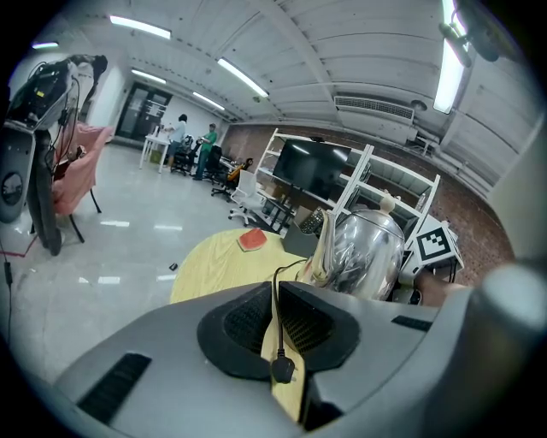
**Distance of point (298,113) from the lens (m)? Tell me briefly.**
2.9 metres, roughly.

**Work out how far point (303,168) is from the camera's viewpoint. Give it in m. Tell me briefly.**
1.8 metres or so.

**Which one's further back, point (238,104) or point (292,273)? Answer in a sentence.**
That's point (238,104).

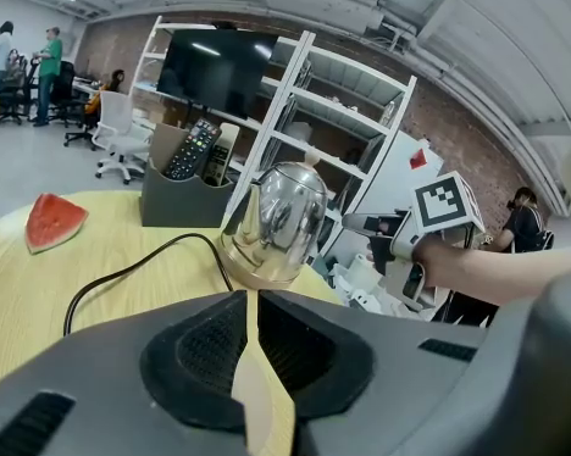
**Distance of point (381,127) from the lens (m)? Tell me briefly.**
1.3 metres, roughly.

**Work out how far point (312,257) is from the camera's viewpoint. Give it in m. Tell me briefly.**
1.8 metres or so.

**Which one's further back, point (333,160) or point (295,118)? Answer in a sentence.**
That's point (295,118).

